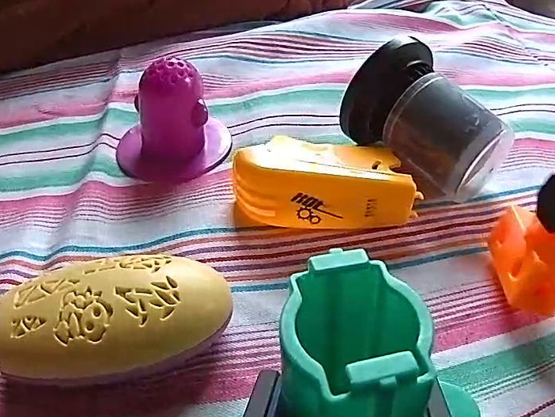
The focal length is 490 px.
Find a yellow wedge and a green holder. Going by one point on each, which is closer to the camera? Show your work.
Yellow wedge: pixel (322, 190), depth ≈ 17.6 cm
Green holder: pixel (352, 344), depth ≈ 11.1 cm
Depths: 11.1 < 17.6
Answer: green holder
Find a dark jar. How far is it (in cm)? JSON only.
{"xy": [427, 121], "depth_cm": 19.4}
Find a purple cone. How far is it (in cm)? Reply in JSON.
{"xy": [172, 130], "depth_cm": 20.0}
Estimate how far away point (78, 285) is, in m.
0.12
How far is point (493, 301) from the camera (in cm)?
17.1
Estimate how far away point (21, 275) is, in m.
0.15
